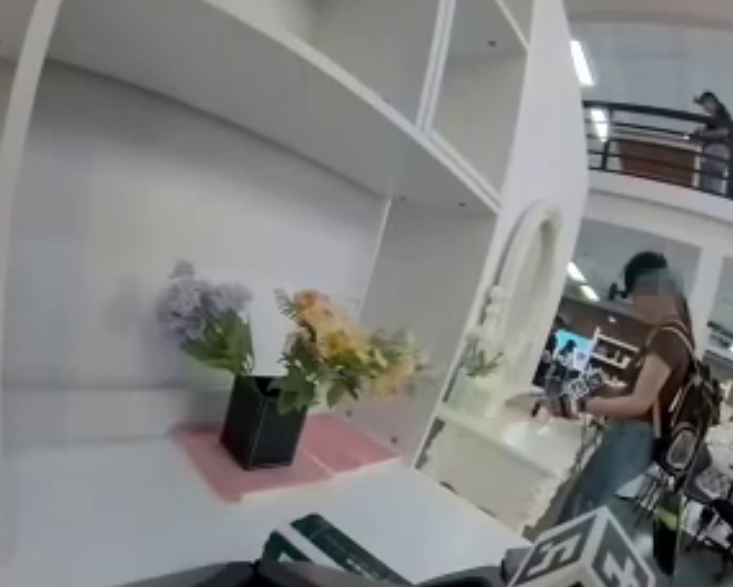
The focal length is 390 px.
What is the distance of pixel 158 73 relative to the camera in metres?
0.404

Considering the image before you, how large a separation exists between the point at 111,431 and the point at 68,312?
19.6 cm

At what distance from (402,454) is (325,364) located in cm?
40.9

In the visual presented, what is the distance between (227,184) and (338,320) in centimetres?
30.4

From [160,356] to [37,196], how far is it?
0.291m

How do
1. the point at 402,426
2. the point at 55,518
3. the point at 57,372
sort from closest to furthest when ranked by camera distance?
1. the point at 55,518
2. the point at 57,372
3. the point at 402,426

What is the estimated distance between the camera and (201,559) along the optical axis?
1.032 ft

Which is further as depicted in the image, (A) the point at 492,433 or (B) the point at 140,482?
(A) the point at 492,433

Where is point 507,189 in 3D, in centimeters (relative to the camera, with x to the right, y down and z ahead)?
(26.0, -19.3, 74.1)

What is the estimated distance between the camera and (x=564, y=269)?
229.4 cm

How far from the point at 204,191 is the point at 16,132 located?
37.1cm

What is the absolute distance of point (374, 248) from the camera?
0.873 metres

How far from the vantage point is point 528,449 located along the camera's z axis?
1.176 meters

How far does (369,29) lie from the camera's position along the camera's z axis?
56.1cm

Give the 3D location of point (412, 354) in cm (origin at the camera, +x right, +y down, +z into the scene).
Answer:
(6.0, 7.5, 50.1)

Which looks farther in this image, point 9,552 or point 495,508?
point 495,508

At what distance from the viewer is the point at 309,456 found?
621mm

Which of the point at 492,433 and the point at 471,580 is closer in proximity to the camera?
the point at 471,580

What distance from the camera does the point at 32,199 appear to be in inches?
14.30

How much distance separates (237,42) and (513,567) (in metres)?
0.479

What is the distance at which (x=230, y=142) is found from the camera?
0.569 metres

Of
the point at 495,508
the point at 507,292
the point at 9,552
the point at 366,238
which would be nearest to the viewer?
the point at 9,552

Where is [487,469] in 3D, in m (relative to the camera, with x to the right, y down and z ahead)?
(0.405, 0.535, 1.171)
